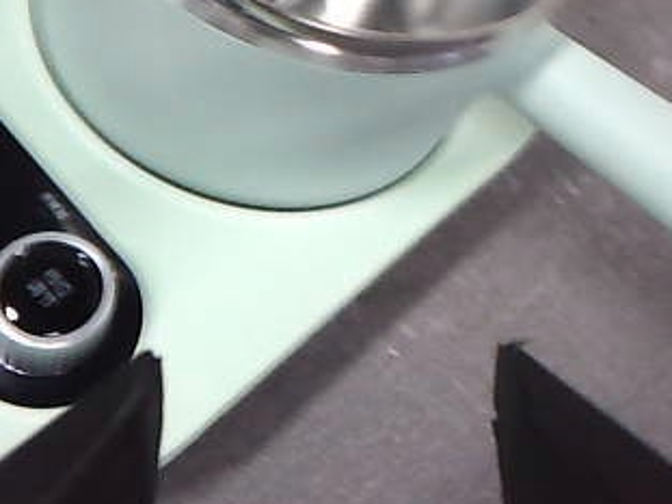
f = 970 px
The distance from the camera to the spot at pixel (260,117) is 25.9 centimeters.
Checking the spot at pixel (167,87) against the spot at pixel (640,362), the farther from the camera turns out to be the spot at pixel (640,362).
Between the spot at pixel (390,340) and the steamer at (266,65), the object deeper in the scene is the spot at pixel (390,340).
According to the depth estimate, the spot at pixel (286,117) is 25.7 centimeters from the camera.
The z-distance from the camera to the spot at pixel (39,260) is 25.6 centimeters.
